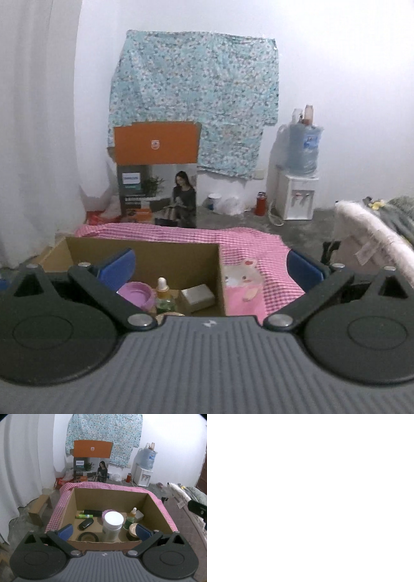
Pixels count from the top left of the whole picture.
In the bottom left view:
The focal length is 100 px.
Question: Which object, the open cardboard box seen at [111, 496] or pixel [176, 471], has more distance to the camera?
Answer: pixel [176, 471]

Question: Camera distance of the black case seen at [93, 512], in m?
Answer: about 0.393 meters

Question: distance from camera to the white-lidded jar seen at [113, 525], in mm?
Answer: about 241 millimeters

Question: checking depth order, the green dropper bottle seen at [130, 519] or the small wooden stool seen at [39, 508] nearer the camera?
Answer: the green dropper bottle

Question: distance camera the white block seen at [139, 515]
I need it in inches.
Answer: about 15.7 inches

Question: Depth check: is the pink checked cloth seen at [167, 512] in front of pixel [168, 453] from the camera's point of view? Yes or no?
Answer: yes

